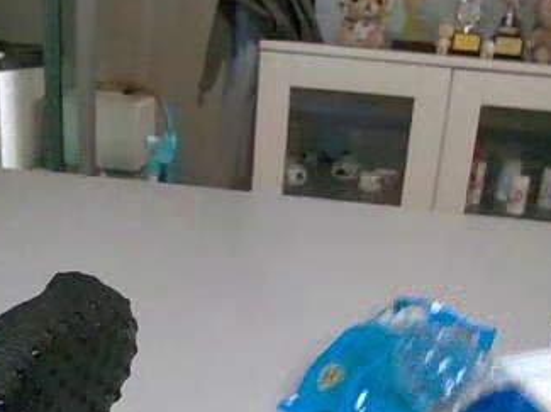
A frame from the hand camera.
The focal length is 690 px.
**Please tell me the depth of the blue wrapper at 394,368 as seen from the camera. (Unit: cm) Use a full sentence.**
Along the camera's viewing axis, the blue wrapper at 394,368 is 37.8 cm out.

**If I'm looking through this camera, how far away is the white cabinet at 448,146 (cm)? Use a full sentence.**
The white cabinet at 448,146 lies at roughly 129.4 cm from the camera.

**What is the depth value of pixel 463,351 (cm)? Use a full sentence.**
The distance from the camera to pixel 463,351 is 39.2 cm.

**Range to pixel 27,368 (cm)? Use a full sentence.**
From the viewpoint of this photo, pixel 27,368 is 7.3 cm away.

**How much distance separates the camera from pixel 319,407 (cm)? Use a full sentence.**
As far as I can tell, pixel 319,407 is 36.6 cm from the camera.

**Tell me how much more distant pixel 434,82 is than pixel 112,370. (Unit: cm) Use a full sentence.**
The range offset of pixel 434,82 beyond pixel 112,370 is 117.0 cm.

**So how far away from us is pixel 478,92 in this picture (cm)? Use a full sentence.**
From the lens, pixel 478,92 is about 126.0 cm away.

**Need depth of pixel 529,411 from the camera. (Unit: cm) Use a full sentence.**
As far as I can tell, pixel 529,411 is 30.0 cm from the camera.

